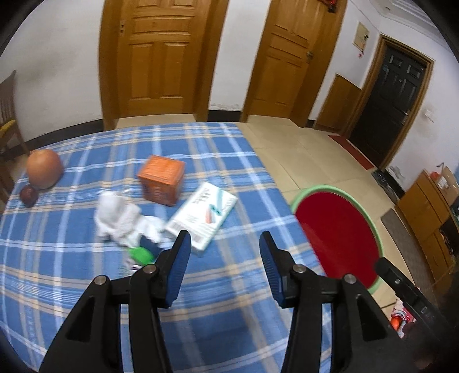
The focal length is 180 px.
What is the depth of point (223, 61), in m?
1.204
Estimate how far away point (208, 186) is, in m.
0.234
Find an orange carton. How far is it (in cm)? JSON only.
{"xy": [161, 175], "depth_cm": 19.8}
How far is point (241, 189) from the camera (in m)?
0.266
